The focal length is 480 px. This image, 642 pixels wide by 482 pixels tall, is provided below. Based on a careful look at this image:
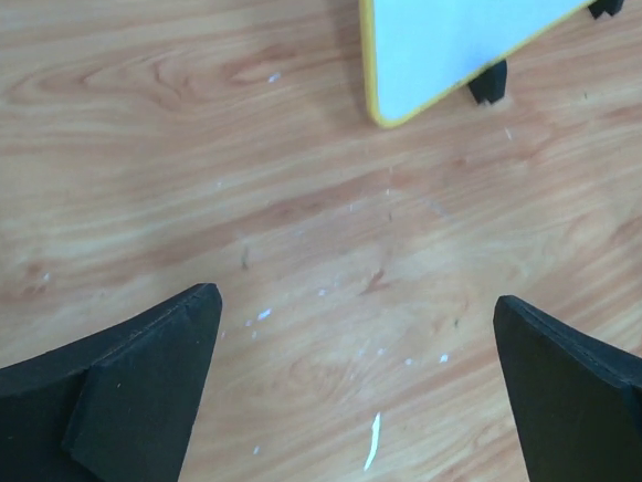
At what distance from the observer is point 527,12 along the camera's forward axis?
317mm

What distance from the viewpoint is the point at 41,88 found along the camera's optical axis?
0.277m

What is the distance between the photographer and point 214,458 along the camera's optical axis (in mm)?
275

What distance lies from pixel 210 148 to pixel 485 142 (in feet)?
0.652

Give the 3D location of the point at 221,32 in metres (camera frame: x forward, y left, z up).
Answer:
(0.307, 0.063, 0.132)

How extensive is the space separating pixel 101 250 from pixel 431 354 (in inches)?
8.40

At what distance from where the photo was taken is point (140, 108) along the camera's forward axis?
28.9cm

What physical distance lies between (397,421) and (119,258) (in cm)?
19.6

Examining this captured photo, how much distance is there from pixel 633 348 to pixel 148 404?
1.281ft

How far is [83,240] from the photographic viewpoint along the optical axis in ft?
0.893

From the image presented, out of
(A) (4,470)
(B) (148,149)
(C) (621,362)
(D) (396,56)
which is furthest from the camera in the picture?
(B) (148,149)

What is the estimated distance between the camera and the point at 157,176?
0.287 m

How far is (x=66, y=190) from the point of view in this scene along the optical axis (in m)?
0.273

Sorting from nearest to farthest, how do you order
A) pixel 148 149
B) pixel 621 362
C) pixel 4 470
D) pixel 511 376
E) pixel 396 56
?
pixel 4 470, pixel 621 362, pixel 511 376, pixel 396 56, pixel 148 149

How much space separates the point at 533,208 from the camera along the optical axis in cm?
35.4

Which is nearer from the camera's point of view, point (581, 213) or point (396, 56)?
point (396, 56)

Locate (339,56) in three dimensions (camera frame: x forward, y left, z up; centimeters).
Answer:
(32.7, -1.3, 12.6)

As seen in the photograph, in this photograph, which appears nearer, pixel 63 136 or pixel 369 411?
pixel 63 136

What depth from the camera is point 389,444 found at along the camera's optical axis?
302 millimetres

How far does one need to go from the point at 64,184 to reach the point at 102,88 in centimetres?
5.9

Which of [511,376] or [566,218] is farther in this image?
[566,218]

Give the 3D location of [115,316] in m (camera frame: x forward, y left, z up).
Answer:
(0.271, 0.113, -0.042)

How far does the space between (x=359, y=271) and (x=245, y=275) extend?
0.073 m
